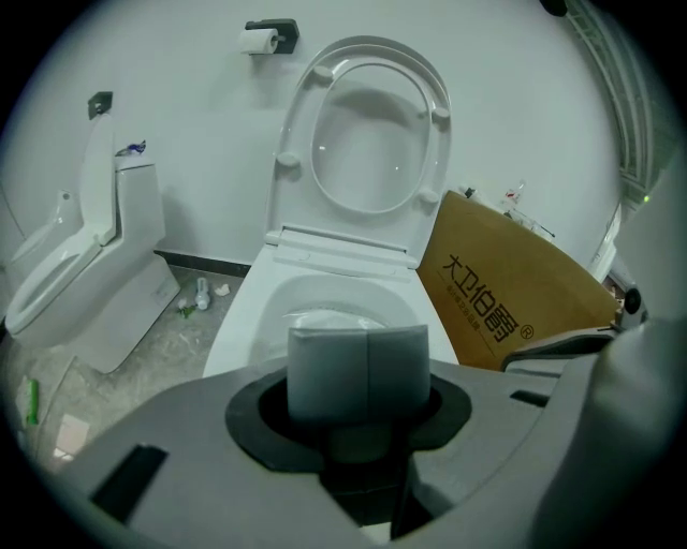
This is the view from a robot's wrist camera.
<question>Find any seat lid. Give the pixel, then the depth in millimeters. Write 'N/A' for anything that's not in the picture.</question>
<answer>(376, 129), 298mm</answer>
